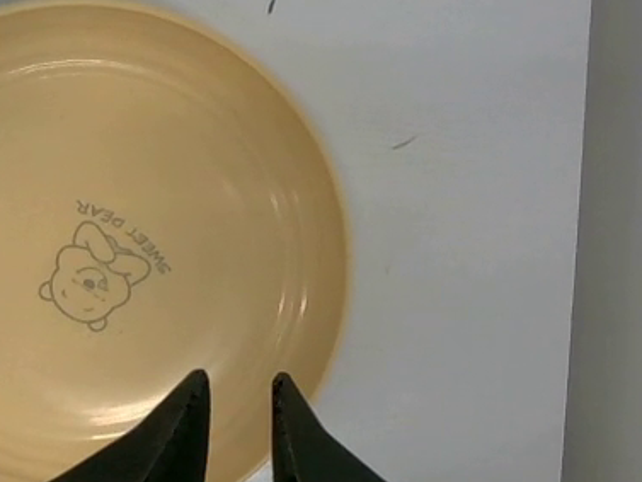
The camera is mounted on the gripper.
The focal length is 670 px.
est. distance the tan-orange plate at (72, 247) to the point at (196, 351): 67 millimeters
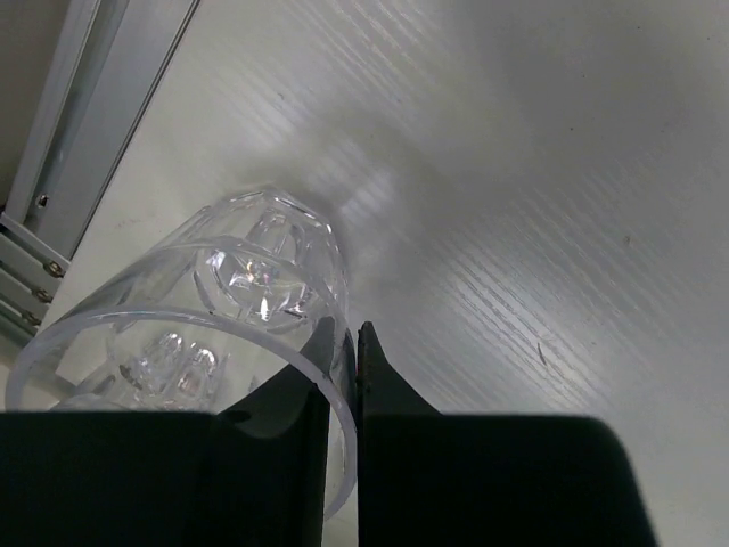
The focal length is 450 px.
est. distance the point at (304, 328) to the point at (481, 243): 78 millimeters
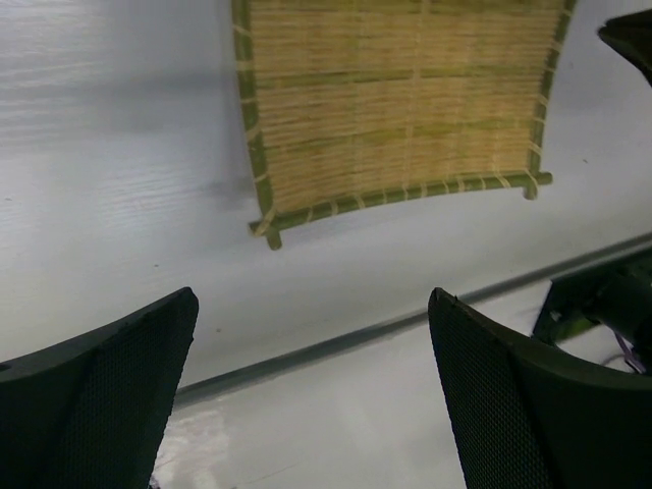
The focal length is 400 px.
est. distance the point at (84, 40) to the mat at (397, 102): 157 millimeters
